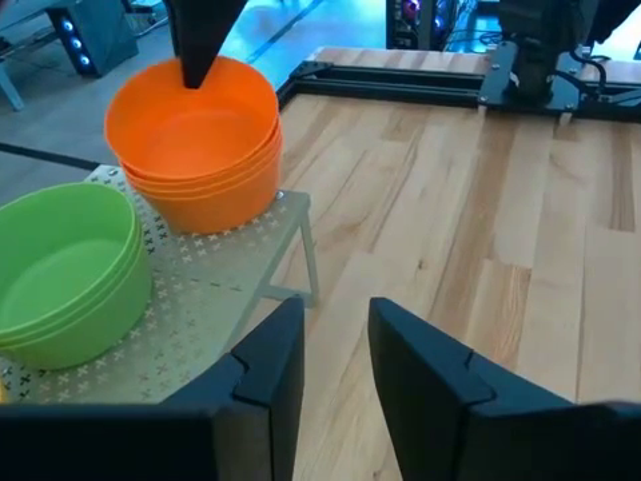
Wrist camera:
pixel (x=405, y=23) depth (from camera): 2.490 metres
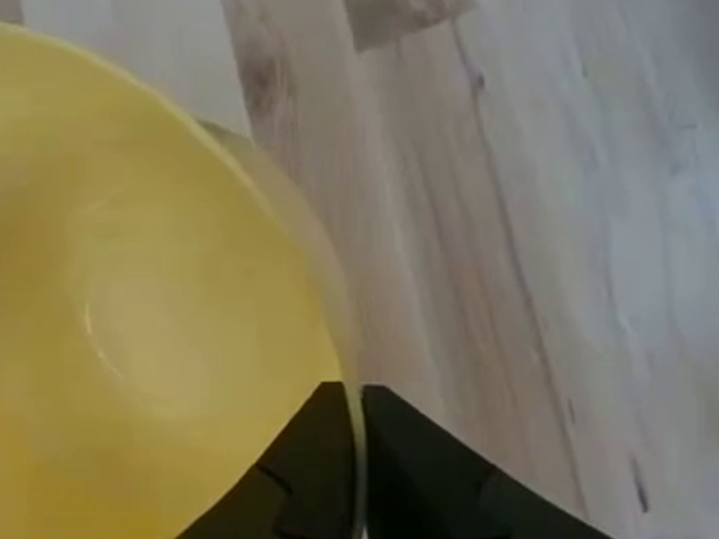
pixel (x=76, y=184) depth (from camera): 0.132 metres
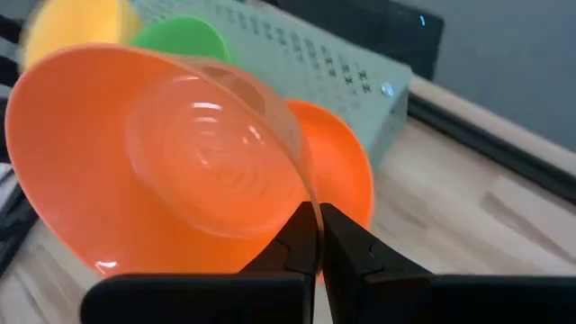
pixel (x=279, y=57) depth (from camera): 0.262 metres
